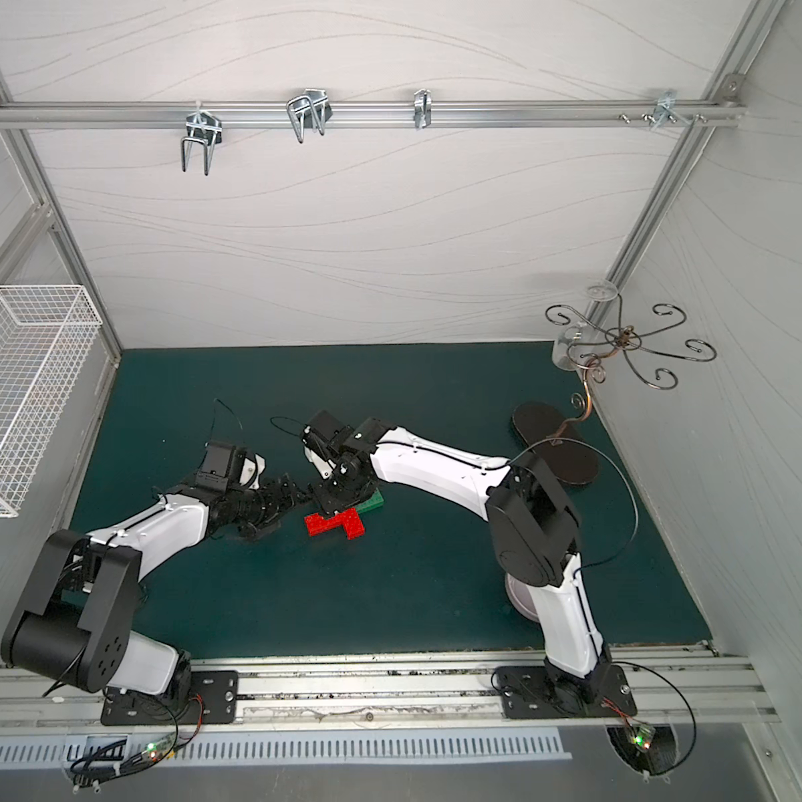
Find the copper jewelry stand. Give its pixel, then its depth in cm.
(563, 445), 104.0 cm
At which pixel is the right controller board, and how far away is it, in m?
(651, 748), 0.735 m
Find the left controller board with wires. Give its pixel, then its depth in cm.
(90, 768), 69.1 cm
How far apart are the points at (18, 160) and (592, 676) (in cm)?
121.1
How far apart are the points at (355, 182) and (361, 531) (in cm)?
66.1
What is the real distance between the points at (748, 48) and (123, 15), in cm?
96.5
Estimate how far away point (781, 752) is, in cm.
72.6
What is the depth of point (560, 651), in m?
0.641
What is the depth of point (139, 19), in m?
0.746
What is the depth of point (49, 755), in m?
0.710
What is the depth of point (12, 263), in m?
0.818
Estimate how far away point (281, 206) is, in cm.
96.3
